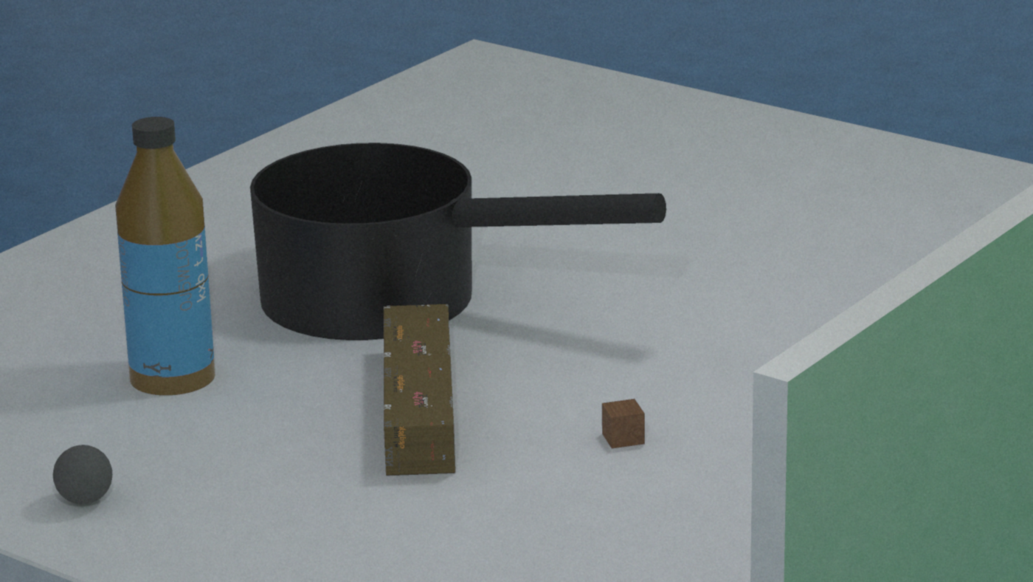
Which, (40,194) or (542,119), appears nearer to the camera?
(542,119)

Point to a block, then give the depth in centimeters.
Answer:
[623, 423], 197.6 centimeters

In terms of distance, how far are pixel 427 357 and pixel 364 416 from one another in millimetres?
62

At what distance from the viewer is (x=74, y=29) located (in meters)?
5.487

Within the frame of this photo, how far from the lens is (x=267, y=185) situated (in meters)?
2.225

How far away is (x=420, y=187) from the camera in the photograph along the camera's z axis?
2.266 metres

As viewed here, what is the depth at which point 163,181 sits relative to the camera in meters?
2.019

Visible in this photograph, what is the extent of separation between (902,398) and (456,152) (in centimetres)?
103.5

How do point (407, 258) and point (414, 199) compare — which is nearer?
point (407, 258)

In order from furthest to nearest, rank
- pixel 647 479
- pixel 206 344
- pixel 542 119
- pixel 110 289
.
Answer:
pixel 542 119
pixel 110 289
pixel 206 344
pixel 647 479

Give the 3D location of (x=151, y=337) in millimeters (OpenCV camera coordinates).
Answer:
(-262, 33, 2056)

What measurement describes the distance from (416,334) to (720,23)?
11.297ft

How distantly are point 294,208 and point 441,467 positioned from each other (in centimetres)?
38.2

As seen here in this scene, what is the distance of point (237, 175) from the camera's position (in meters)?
2.468

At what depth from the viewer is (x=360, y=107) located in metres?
2.616

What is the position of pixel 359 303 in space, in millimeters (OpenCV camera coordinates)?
(-117, 10, 2140)

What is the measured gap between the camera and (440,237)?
84.51 inches

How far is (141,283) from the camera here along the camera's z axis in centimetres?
204.0

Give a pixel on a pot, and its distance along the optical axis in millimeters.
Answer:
[392,255], 2128 millimeters
